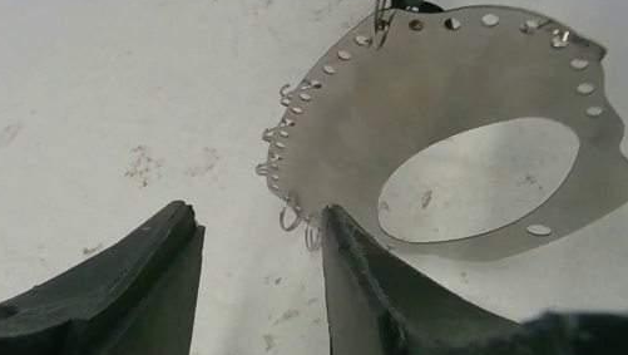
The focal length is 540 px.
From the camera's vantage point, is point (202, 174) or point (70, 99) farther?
point (70, 99)

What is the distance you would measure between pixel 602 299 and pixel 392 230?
10.1cm

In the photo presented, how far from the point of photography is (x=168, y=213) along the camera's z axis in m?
0.130

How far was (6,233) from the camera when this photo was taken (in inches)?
14.32

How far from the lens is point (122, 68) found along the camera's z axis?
435 mm

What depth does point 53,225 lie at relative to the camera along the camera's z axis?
35.7 centimetres

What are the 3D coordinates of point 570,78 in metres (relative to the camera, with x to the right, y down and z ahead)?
(0.069, -0.027, 0.150)

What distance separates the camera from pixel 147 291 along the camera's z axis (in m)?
0.092

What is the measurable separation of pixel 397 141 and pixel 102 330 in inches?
4.72

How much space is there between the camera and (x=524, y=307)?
26.1 centimetres

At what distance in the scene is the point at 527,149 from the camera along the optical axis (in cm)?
30.5

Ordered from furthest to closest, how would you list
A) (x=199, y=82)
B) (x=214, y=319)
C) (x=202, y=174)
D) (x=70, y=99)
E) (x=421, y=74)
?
(x=70, y=99) → (x=199, y=82) → (x=202, y=174) → (x=214, y=319) → (x=421, y=74)

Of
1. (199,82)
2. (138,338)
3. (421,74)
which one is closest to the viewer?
(138,338)

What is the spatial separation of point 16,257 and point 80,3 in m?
0.277

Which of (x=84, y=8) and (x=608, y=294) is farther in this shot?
(x=84, y=8)

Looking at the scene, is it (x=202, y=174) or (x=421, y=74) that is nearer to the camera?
(x=421, y=74)

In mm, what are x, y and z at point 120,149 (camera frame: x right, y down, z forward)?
(-139, -20, 381)

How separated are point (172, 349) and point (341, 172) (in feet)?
0.280

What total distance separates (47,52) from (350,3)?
28.0 cm

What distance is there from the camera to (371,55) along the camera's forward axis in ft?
0.498

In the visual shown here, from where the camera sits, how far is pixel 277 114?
363 millimetres

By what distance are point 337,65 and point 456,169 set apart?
0.567 feet

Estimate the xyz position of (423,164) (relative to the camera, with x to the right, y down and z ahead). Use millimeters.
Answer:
(62, -8, 316)
